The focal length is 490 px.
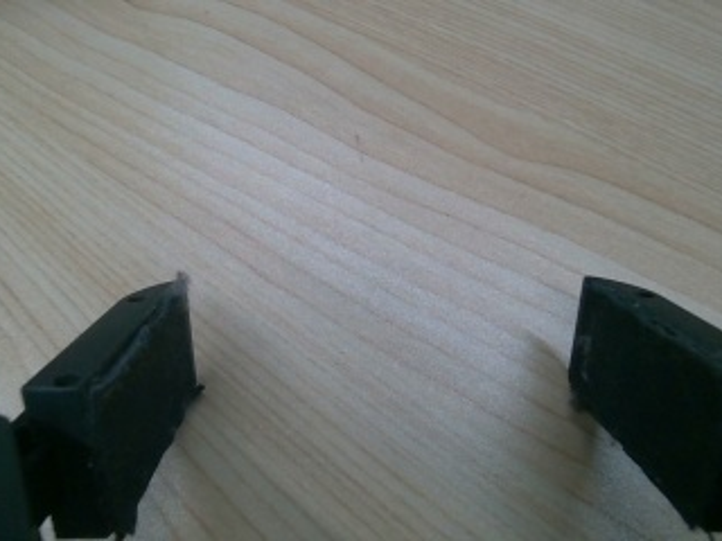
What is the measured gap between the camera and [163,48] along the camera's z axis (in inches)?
6.02

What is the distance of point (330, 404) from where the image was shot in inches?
4.06

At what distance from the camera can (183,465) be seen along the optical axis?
0.315ft

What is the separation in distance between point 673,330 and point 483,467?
0.152ft

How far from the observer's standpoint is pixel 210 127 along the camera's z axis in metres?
0.138

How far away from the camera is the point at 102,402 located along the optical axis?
0.195 feet

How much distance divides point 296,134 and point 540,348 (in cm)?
8.5

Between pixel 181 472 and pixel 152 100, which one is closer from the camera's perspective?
pixel 181 472

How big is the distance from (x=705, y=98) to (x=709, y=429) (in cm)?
12.6

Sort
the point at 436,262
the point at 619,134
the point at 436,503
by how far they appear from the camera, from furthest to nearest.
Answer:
the point at 619,134
the point at 436,262
the point at 436,503

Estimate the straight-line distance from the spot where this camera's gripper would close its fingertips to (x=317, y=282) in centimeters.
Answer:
1.5

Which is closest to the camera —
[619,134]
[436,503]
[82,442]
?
[82,442]

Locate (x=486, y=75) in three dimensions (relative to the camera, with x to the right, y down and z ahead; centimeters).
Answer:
(3.8, -6.0, 15.1)

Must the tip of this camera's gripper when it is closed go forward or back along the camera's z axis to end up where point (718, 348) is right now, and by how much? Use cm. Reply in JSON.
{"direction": "back", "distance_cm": 4.7}

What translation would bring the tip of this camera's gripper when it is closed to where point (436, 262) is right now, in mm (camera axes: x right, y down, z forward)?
(14, -8, 7)

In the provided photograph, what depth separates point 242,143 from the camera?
0.135 metres

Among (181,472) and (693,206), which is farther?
(693,206)

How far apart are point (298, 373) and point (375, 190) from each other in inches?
2.06

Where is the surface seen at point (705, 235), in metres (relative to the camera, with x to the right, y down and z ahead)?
(0.087, -0.009, 0.127)

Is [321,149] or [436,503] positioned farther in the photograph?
[321,149]

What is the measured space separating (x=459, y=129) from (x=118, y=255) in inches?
3.83

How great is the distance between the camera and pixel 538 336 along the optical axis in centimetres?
11.2

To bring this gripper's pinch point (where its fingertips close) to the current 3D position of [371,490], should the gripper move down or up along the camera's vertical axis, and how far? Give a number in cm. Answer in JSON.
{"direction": "down", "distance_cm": 3.7}

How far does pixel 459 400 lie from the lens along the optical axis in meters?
0.105

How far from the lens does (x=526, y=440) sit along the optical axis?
0.102 m

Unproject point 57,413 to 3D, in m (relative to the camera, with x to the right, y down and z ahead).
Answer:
(-0.036, 0.017, 0.057)

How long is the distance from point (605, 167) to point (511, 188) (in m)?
0.028
